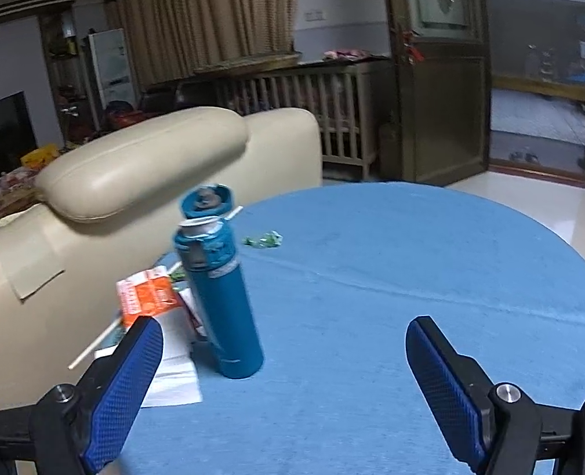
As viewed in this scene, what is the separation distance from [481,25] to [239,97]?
6.173 ft

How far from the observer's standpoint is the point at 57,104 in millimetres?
3460

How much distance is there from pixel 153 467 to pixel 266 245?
1.547ft

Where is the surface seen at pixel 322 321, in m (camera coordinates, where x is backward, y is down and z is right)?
(-0.514, 0.122, 0.044)

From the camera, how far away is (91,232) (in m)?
0.60

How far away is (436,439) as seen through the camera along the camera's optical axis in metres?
0.32

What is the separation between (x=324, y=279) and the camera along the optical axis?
599 millimetres

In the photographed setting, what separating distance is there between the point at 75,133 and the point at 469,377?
4.70m

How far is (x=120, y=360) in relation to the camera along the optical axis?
9.4 cm

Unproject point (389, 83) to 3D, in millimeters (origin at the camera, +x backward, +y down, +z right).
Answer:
(-2215, -1041, 665)

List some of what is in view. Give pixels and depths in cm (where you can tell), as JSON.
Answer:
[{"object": "straw", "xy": [97, 344]}, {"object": "blue flask", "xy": [219, 291], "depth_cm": 36.6}, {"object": "green candy wrapper", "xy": [262, 242], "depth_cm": 71.8}, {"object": "blue cloth", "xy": [398, 291], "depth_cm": 54.9}, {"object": "cream sofa", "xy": [79, 198], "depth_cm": 56.1}]

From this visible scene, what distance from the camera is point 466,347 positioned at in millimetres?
426

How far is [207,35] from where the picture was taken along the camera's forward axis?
10.243 ft

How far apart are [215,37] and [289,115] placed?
266.4 cm

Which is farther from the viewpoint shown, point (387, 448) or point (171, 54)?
point (171, 54)

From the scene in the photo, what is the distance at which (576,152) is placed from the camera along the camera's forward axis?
218.4 centimetres

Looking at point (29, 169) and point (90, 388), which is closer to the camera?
point (90, 388)

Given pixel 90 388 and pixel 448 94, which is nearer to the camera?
pixel 90 388
